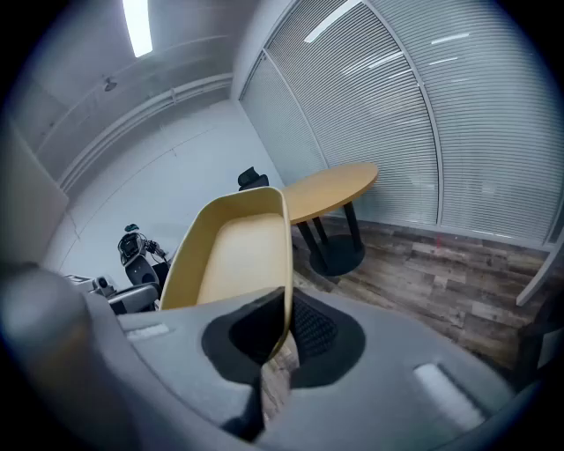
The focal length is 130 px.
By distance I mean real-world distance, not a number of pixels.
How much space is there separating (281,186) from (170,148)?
6.952 ft

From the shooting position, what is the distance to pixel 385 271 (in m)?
0.906

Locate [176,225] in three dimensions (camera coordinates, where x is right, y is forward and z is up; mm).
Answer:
(-1807, 1911, -35)

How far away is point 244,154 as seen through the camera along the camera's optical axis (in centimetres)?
214.5

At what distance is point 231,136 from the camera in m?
2.013

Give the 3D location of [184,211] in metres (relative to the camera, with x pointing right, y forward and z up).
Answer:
(-1.656, 1.939, 0.203)

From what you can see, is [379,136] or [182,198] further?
[182,198]

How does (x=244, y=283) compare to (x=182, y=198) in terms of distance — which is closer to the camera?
(x=244, y=283)

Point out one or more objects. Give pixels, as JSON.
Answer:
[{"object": "container", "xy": [233, 250]}]

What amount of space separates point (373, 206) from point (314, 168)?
88.5cm

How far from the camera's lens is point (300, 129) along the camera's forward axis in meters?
1.448

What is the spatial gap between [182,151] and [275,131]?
1585mm

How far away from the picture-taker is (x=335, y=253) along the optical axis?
4.343 feet

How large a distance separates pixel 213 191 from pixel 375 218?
7.921 feet

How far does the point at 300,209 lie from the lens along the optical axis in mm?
724

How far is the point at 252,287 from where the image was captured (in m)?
0.145

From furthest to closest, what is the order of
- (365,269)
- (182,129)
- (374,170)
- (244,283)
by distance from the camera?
(182,129), (365,269), (374,170), (244,283)

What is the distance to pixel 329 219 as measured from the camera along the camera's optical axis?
6.461ft
